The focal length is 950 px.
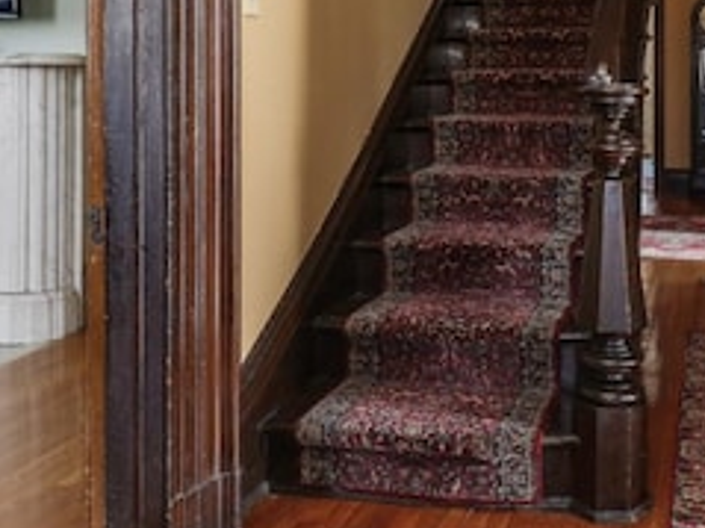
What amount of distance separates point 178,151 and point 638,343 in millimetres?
1221

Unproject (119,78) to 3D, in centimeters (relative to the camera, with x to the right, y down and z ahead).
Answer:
(-50, -42, 217)

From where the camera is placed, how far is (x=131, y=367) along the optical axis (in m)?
2.25

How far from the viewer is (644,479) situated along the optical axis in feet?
7.78

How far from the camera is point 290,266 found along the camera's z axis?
2.80 meters

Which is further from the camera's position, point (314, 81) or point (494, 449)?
point (314, 81)

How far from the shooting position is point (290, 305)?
277 cm

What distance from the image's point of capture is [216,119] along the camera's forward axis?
7.39 feet

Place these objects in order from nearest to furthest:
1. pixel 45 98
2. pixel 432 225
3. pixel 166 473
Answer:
1. pixel 166 473
2. pixel 432 225
3. pixel 45 98

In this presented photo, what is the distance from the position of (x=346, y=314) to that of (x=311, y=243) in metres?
0.24

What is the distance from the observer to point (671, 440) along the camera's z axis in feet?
9.19

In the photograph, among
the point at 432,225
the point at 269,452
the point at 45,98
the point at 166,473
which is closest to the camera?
the point at 166,473

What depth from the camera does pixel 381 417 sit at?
8.38ft

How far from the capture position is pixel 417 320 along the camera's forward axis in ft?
9.16

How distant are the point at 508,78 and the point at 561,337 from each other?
145 cm

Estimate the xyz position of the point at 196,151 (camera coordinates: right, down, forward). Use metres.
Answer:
(-0.34, -0.26, 2.21)

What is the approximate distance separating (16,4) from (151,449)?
2728 millimetres

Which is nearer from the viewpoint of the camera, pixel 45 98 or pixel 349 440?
pixel 349 440

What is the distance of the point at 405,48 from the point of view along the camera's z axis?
3653mm

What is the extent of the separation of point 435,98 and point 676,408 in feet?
4.94

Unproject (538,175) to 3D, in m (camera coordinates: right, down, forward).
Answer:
(0.63, -0.30, 3.15)

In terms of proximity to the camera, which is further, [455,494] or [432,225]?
[432,225]

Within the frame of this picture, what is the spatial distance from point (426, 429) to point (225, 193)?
780 mm
